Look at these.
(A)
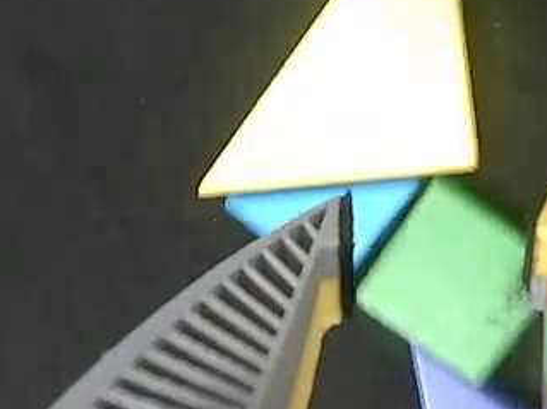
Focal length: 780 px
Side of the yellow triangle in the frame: right.
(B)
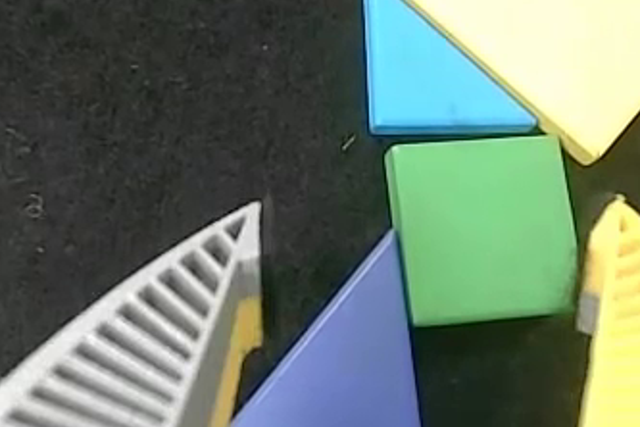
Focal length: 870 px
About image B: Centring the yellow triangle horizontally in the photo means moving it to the left.
